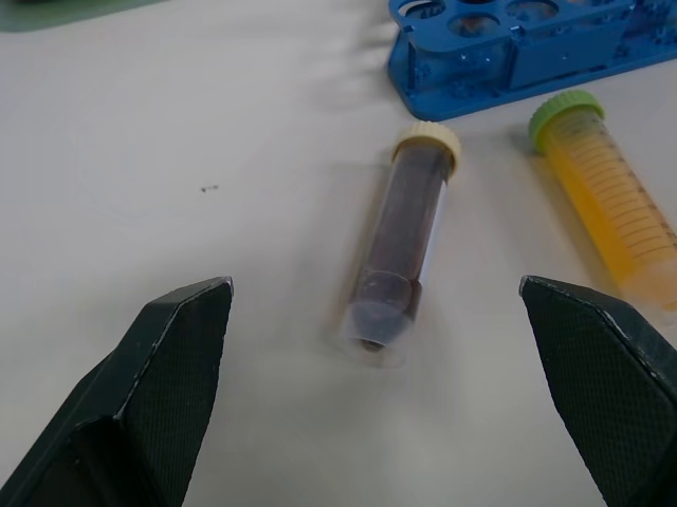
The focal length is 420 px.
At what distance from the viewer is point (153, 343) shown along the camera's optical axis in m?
0.066

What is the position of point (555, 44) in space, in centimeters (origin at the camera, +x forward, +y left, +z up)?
(22.4, -11.7, 11.2)

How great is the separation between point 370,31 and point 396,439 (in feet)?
0.873

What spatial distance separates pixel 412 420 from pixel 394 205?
8.4 centimetres

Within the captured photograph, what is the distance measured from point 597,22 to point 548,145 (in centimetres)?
8.3

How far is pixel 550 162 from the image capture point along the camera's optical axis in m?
0.203

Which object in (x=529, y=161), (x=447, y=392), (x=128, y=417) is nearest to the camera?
(x=128, y=417)

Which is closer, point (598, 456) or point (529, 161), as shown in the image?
point (598, 456)

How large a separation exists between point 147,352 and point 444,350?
0.384 ft

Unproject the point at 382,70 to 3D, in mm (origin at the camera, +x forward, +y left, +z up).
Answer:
(268, -28, 118)

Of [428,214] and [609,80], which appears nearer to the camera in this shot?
[428,214]

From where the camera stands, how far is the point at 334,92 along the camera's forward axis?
261 mm

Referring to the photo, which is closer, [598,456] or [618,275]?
[598,456]

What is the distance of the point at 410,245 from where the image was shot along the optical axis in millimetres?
163

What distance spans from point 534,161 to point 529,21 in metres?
0.073

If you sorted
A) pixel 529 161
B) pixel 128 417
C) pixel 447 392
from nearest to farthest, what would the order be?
pixel 128 417
pixel 447 392
pixel 529 161

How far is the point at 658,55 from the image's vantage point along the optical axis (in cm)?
25.0

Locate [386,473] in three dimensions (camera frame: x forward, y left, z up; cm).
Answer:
(13.3, -1.6, -6.9)

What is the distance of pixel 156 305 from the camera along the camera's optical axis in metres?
0.077

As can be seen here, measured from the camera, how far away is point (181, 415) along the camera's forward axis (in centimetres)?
7.2

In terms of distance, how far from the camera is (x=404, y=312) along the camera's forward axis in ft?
0.486

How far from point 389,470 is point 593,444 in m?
0.075

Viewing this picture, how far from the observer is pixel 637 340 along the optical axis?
0.066 meters
